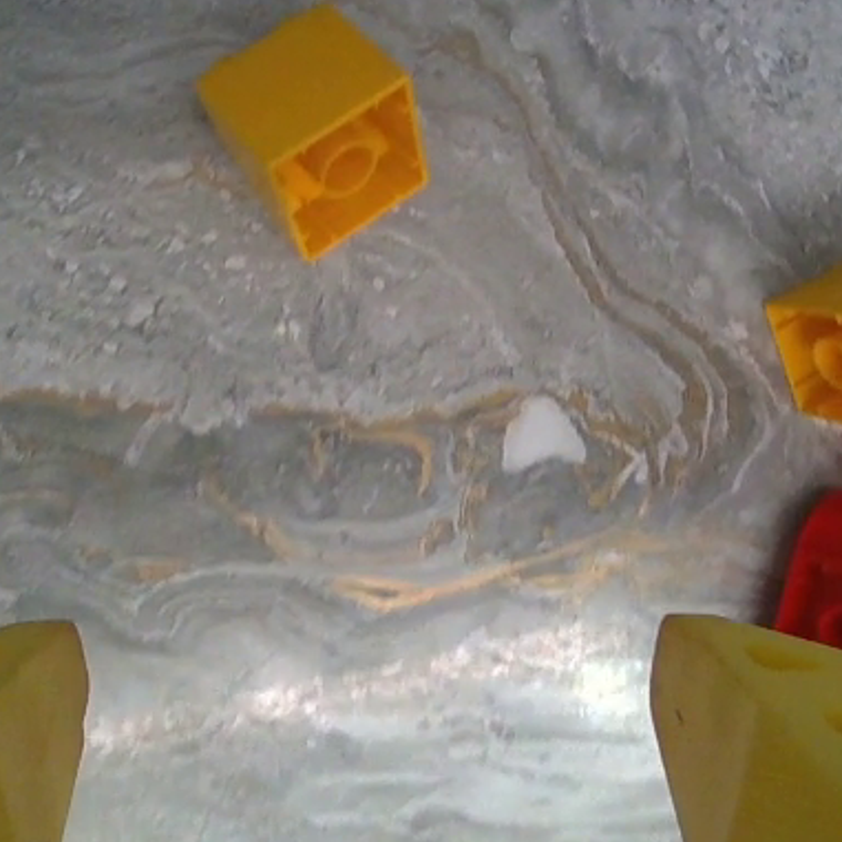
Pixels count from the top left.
Operator: What forward distance along the approach axis separates the fingertips from the yellow brick @ (x=317, y=158) (centimeters)? Roughly is fine.
Robot: 9 centimetres ahead.
Operator: Lateral offset, tool tip to the yellow brick @ (x=317, y=158) (centimeters)? Roughly is fine.
Robot: 1 centimetre to the left or so.
